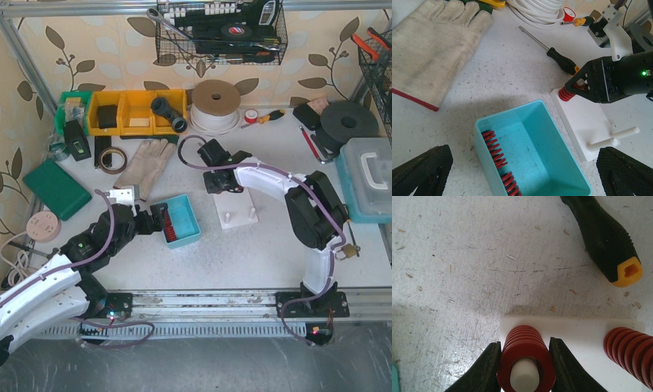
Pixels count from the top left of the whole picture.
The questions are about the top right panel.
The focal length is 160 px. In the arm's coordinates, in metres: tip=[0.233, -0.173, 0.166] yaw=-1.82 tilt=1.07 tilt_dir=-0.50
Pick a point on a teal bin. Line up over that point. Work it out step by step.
Teal bin: at (510, 112)
Going straight down, the gripper lands at: (478, 181)
Gap right in the image ≈ 0.020 m
Gap up in the image ≈ 0.080 m
Image right, in the arm's axes = (cos(yaw), sin(yaw)) = (cos(-1.82), sin(-1.82)) = (-0.247, -0.969)
Image up, in the arm's axes = (-sin(yaw), cos(yaw)) = (0.969, -0.247)
Move = gap right × image right + gap up × image up = 0.020 × (-0.247, -0.969) + 0.080 × (0.969, -0.247) = (0.073, -0.039) m
Goal = tip + move = (0.233, -0.173) + (0.073, -0.039) = (0.306, -0.212) m
Distance to move = √(0.073² + (-0.039)²) = 0.083 m
Lined up already (within 0.02 m)? 0.083 ≥ 0.02, so no
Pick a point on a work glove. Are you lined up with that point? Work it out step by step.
Work glove: at (428, 52)
Going straight down, the gripper lands at: (478, 181)
Gap right in the image ≈ -0.115 m
Gap up in the image ≈ 0.183 m
Image right, in the arm's axes = (cos(yaw), sin(yaw)) = (cos(-1.82), sin(-1.82)) = (-0.247, -0.969)
Image up, in the arm's axes = (-sin(yaw), cos(yaw)) = (0.969, -0.247)
Move = gap right × image right + gap up × image up = -0.115 × (-0.247, -0.969) + 0.183 × (0.969, -0.247) = (0.206, 0.066) m
Goal = tip + move = (0.233, -0.173) + (0.206, 0.066) = (0.439, -0.107) m
Distance to move = √(0.206² + 0.066²) = 0.216 m
Lined up (within 0.02 m)? 0.216 ≥ 0.02, so no
